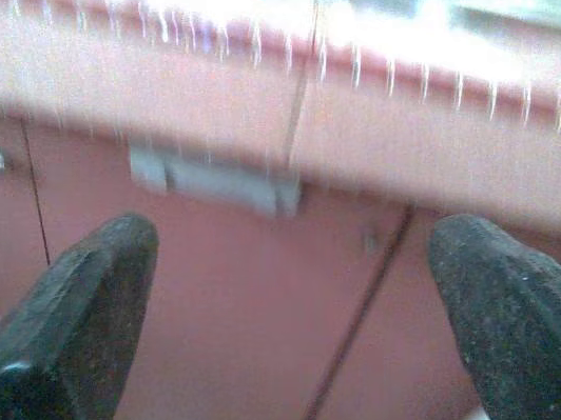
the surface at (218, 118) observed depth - 10.5in
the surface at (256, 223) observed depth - 15.3in
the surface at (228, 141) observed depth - 10.9in
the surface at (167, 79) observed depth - 10.1in
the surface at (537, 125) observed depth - 9.7in
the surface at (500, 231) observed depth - 3.6in
